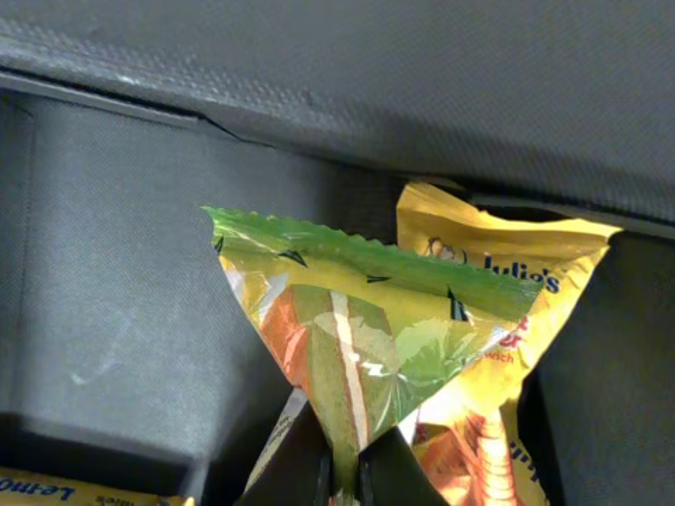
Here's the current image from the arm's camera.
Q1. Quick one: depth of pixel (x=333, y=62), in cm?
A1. Close to 6.3 cm.

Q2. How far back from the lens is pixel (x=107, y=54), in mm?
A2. I'd say 58 mm.

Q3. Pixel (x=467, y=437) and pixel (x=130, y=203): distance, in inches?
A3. Roughly 4.6 in.

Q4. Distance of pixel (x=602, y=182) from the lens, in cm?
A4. Estimated at 7.2 cm.

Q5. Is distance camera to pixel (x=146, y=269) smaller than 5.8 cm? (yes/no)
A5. No

